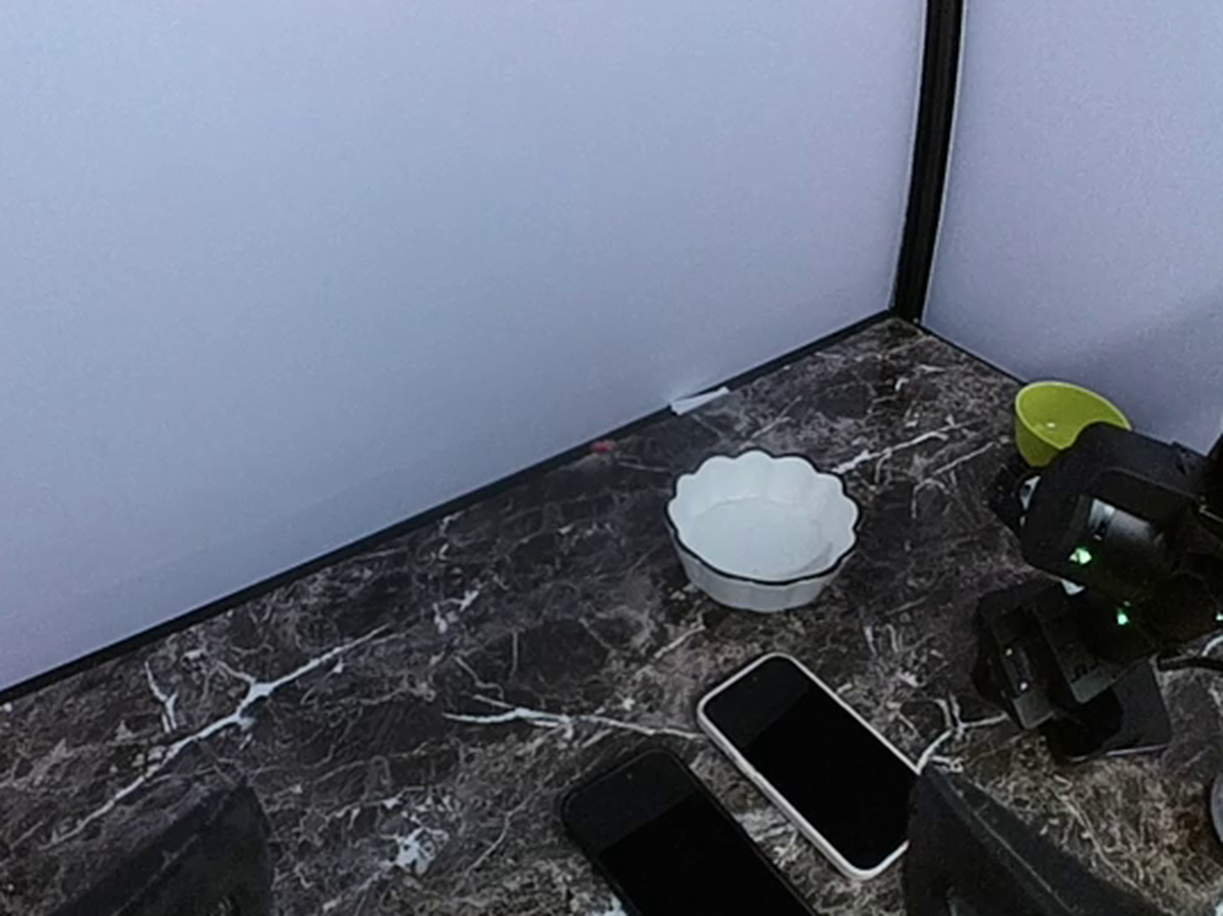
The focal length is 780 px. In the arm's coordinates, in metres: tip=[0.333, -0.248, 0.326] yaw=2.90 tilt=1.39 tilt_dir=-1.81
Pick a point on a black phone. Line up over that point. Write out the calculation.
Black phone: at (693, 867)
Going straight down, the gripper lands: below the image
Gap right in the image ≈ 0.044 m
Gap up in the image ≈ 0.123 m
Image right, in the arm's axes = (cos(yaw), sin(yaw)) = (cos(2.90), sin(2.90)) = (-0.971, 0.239)
Image up, in the arm's axes = (-sin(yaw), cos(yaw)) = (-0.239, -0.971)
Move = gap right × image right + gap up × image up = 0.044 × (-0.971, 0.239) + 0.123 × (-0.239, -0.971) = (-0.072, -0.109) m
Goal = tip + move = (0.333, -0.248) + (-0.072, -0.109) = (0.261, -0.357) m
Length of the move = √((-0.072)² + (-0.109)²) = 0.131 m
Lined up before the move (within 0.02 m)? 0.131 ≥ 0.02, so no
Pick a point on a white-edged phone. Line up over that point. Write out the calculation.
White-edged phone: at (818, 762)
Going straight down, the gripper lands: below the image
Gap right in the image ≈ 0.121 m
Gap up in the image ≈ 0.180 m
Image right, in the arm's axes = (cos(yaw), sin(yaw)) = (cos(2.90), sin(2.90)) = (-0.971, 0.239)
Image up, in the arm's axes = (-sin(yaw), cos(yaw)) = (-0.239, -0.971)
Move = gap right × image right + gap up × image up = 0.121 × (-0.971, 0.239) + 0.180 × (-0.239, -0.971) = (-0.161, -0.146) m
Goal = tip + move = (0.333, -0.248) + (-0.161, -0.146) = (0.172, -0.394) m
Length of the move = √((-0.161)² + (-0.146)²) = 0.217 m
Lined up before the move (within 0.02 m)? 0.217 ≥ 0.02, so no
